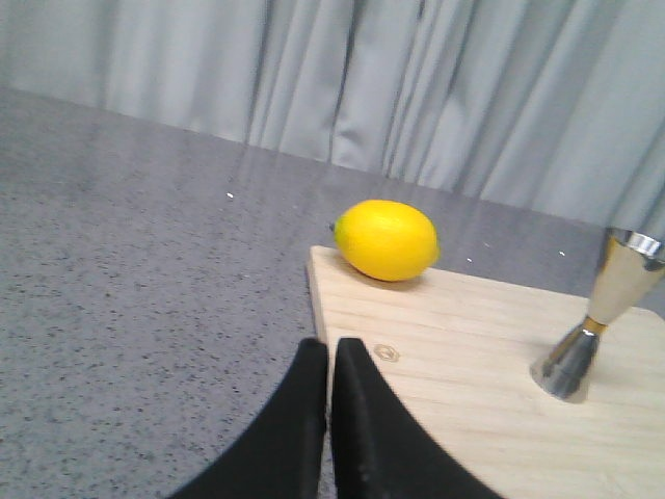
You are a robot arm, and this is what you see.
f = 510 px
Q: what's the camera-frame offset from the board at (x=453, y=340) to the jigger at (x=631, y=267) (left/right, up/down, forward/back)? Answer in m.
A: 0.090 to the right; 0.058 up; 0.066 back
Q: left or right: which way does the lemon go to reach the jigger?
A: right
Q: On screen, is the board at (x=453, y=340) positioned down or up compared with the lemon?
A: down
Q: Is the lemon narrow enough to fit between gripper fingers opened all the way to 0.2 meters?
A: yes
